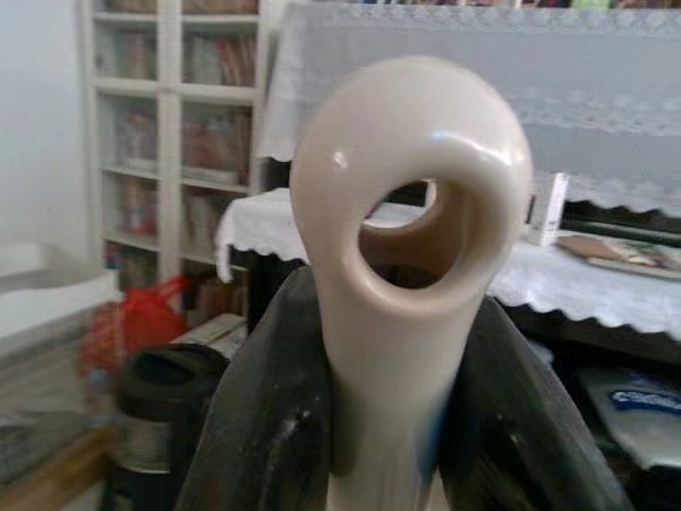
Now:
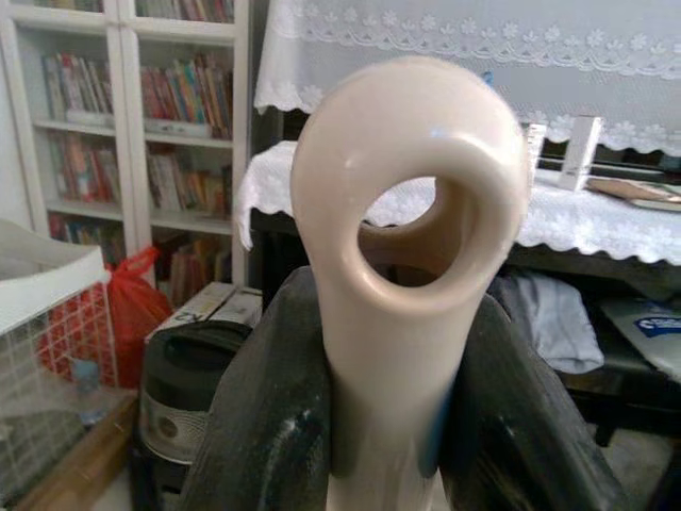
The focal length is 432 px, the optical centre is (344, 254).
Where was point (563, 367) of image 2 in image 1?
hidden
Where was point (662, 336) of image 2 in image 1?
[631, 411]
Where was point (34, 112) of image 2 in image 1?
[105, 159]
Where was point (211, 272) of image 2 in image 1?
[229, 304]
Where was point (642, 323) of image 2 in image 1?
[616, 394]
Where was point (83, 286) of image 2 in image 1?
[94, 303]
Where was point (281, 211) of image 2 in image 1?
[253, 249]
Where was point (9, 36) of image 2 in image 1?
[91, 100]
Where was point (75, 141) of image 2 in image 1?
[132, 182]
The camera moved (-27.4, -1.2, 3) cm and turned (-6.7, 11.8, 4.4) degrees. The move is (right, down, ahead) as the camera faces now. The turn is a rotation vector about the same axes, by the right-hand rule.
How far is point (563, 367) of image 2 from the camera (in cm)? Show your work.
Same point in image 1: hidden, so can't triangulate
Depth ≈ 80.2 cm
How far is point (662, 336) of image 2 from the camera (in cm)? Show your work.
Same point in image 1: (631, 411)
Lens distortion: small
With the camera's turn undone = (631, 411) rotated by (6.7, -11.8, -4.4) degrees = (518, 327)
Parallax in x = 518 - 662 = -144 px
Pixels from centre = 518 - 344 = 174 px
Depth = (focal length · move right - pixels from centre · move ahead) / parallax = (432 · (-27.4) - 174 · 3) / (-144) = (-11836.8 - 522) / (-144) = -12358.8 / (-144) = 85.8 cm
